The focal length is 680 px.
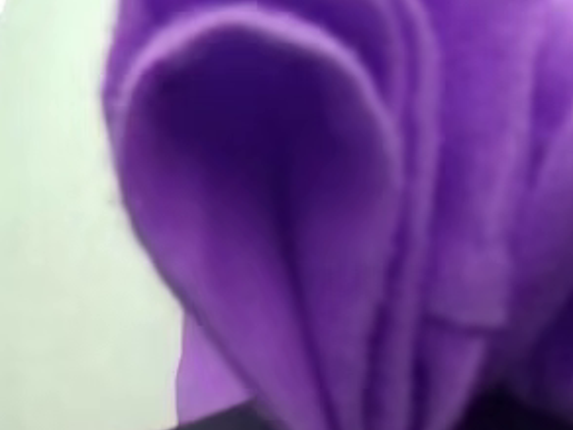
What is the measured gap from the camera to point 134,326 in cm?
44.6

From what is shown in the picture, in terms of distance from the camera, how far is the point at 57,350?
0.52m

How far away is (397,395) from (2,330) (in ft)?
2.04

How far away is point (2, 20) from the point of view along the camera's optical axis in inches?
27.79

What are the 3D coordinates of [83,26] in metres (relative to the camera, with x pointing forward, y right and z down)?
(0.551, -0.179, -0.161)

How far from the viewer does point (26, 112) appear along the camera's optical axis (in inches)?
24.20

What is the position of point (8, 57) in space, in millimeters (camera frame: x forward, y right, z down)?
(675, -305, -166)

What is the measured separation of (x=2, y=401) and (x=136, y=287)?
0.27m

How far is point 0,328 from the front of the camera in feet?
2.01

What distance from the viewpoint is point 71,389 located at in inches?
19.90

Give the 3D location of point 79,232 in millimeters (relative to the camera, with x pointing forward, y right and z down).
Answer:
(512, -163, 14)

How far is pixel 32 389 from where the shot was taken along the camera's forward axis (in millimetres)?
557

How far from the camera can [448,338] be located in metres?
0.07

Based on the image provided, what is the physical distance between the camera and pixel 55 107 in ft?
1.86
